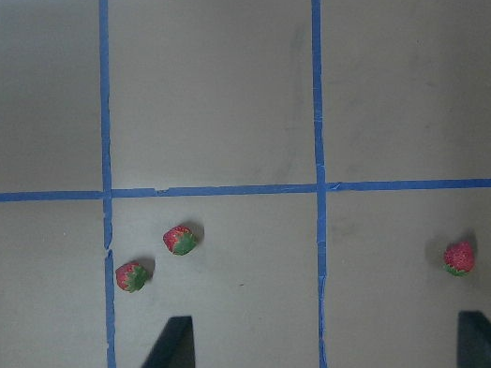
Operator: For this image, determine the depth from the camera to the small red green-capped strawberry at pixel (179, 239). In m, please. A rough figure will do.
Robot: 0.47
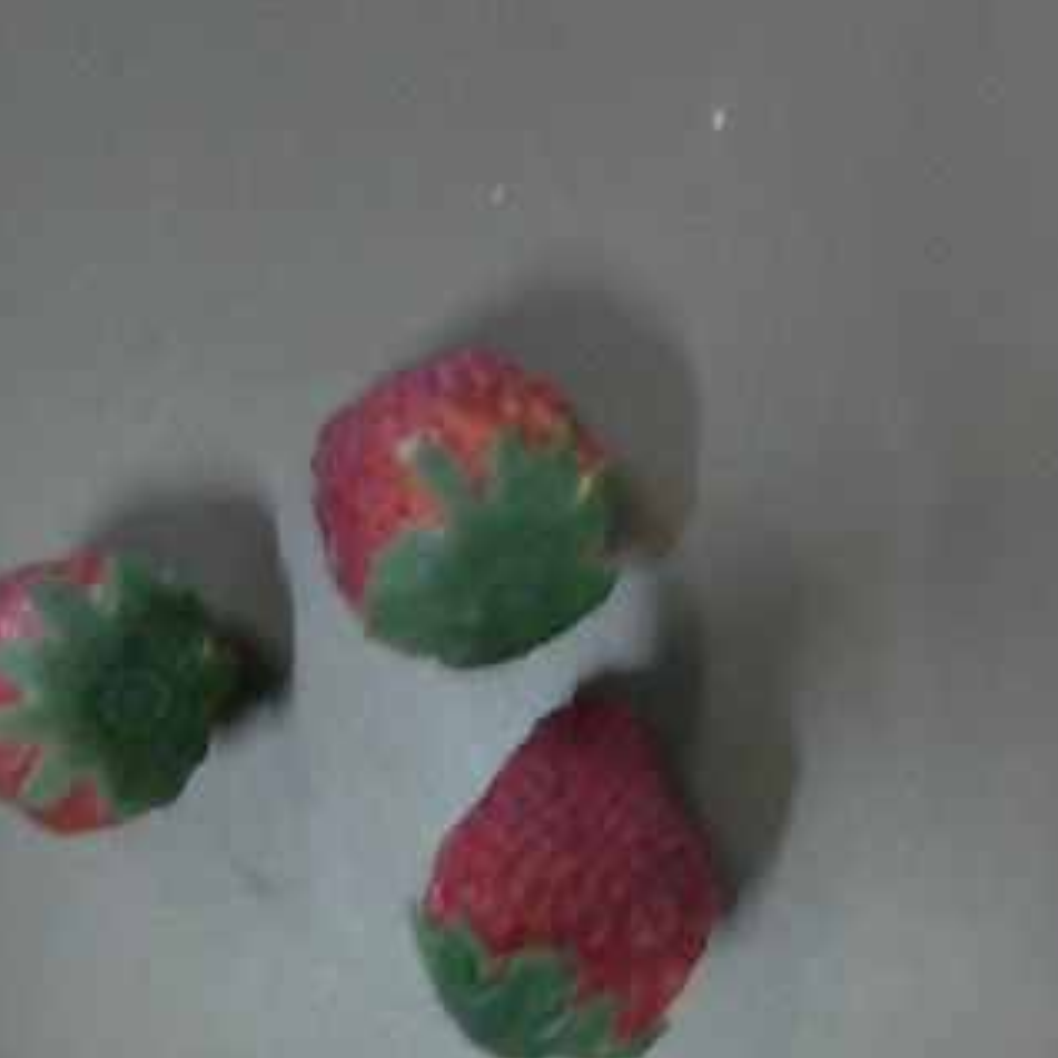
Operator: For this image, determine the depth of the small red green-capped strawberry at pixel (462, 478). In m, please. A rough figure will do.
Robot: 0.15
